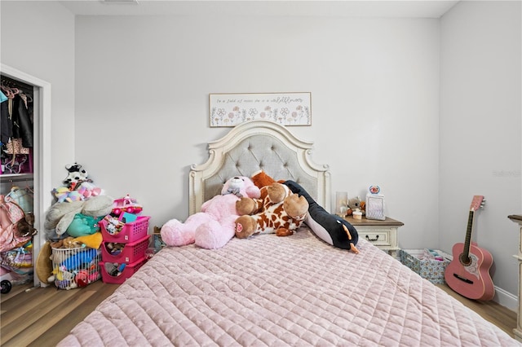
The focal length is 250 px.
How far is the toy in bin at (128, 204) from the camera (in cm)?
251.4
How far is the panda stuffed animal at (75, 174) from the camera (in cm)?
250.8
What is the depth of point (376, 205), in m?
2.383
